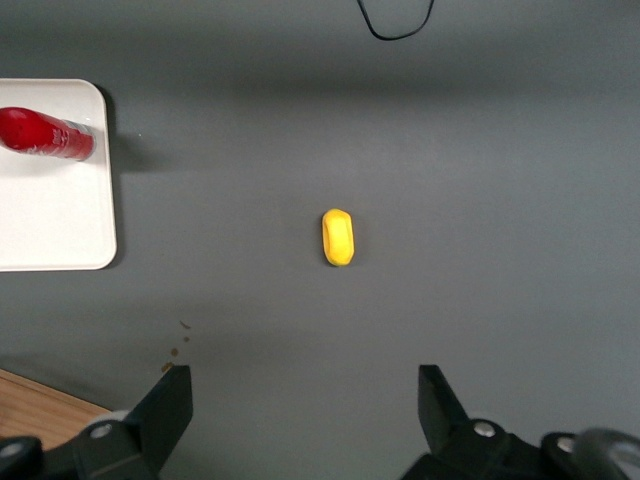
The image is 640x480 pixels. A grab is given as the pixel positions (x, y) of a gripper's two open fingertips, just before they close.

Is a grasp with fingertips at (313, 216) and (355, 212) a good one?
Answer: Yes

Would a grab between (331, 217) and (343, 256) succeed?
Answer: No

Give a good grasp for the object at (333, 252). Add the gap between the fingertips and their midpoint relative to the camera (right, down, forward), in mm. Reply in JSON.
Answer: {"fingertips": [[316, 239], [357, 234]], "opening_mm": 61, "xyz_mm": [18, -5, 569]}

